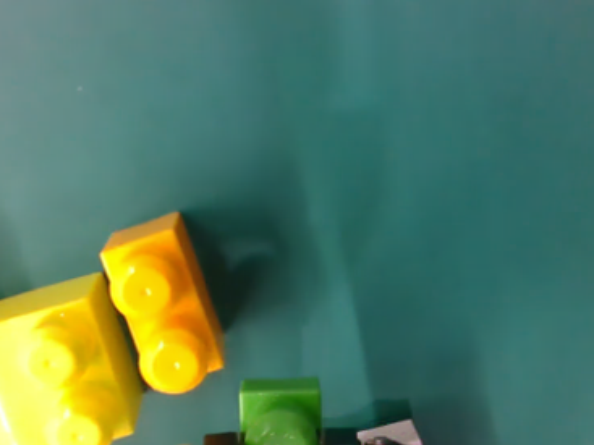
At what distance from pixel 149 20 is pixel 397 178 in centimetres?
12.8

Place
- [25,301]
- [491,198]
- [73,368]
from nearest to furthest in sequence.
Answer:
[73,368], [25,301], [491,198]

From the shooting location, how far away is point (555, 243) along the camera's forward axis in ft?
1.15

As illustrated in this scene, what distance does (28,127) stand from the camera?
31.4 centimetres

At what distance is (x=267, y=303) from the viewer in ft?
1.12

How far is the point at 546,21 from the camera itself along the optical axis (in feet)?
1.07

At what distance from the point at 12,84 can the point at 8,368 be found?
4.65 inches

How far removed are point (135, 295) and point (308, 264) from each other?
9.2 cm

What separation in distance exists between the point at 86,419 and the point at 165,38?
0.16 metres

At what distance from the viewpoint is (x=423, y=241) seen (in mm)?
343

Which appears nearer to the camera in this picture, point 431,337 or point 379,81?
point 379,81

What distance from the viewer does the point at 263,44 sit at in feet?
1.04

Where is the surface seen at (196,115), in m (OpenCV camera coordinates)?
(-0.044, -0.046, 0.320)

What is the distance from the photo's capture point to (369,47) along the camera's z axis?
32.1cm

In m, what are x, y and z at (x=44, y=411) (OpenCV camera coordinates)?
(-0.105, 0.078, 0.300)

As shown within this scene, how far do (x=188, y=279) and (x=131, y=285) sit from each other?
2.6 centimetres

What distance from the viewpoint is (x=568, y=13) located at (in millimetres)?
327

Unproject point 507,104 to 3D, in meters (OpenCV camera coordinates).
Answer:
(0.094, -0.053, 0.333)

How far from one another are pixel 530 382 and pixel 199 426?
0.17m

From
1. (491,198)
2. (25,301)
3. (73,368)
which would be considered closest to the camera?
(73,368)

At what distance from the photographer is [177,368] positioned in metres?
0.28

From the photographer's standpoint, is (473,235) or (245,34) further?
(473,235)

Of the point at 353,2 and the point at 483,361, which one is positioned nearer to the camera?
the point at 353,2
